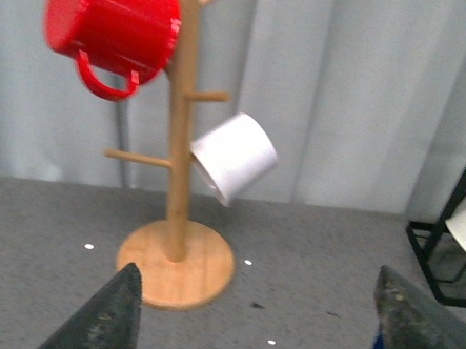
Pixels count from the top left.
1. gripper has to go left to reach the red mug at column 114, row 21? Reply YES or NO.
YES.
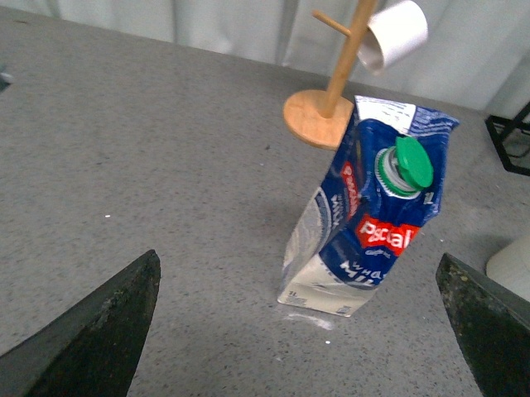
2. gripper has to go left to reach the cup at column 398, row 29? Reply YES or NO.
NO.
